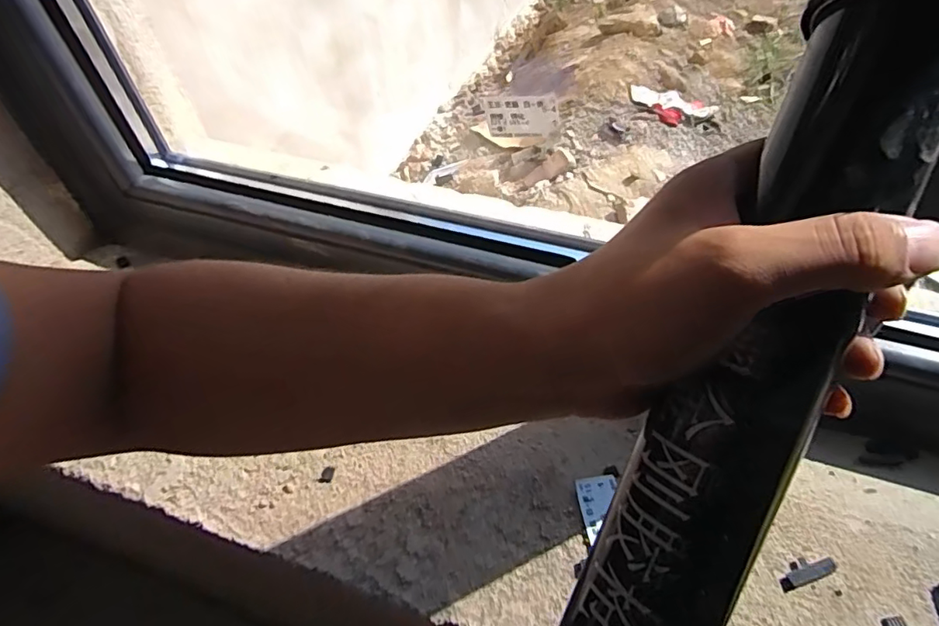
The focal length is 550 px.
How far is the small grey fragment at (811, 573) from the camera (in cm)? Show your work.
Edge pixels: (779, 582), (836, 563)
Actual span ≈ 3.7 cm
Apparent span = √((836 - 779)² + (582 - 563)²) = 60 px
Distance from the camera = focal length · actual span / apparent span = 550 · 3.7 / 60 = 33.9 cm
